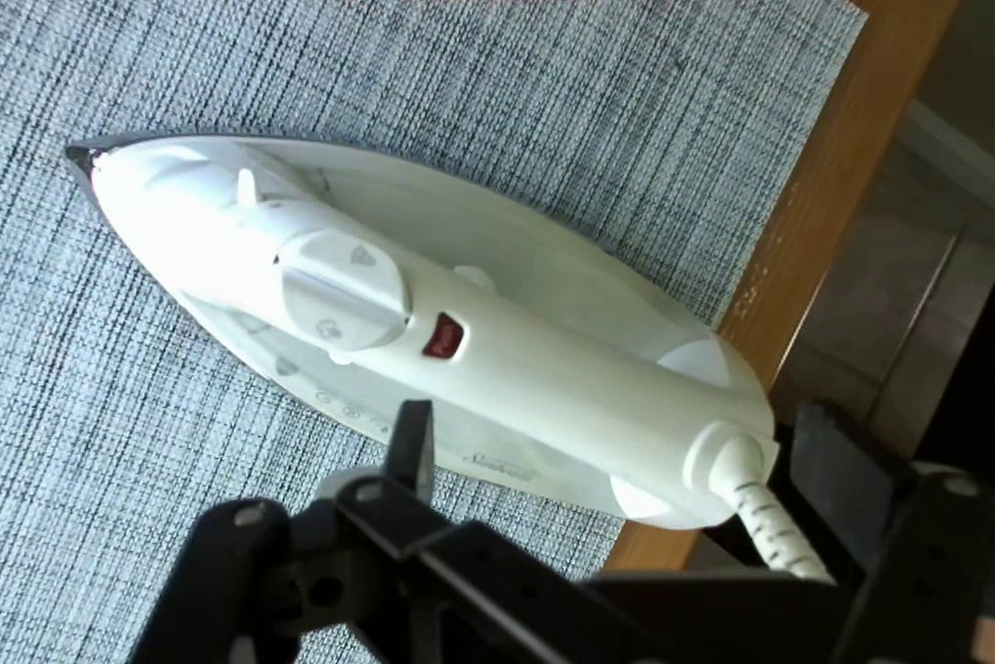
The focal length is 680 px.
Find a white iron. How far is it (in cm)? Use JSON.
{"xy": [389, 287], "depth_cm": 16.6}
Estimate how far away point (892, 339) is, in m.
1.159
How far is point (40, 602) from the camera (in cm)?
26.6
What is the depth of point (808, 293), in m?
0.341
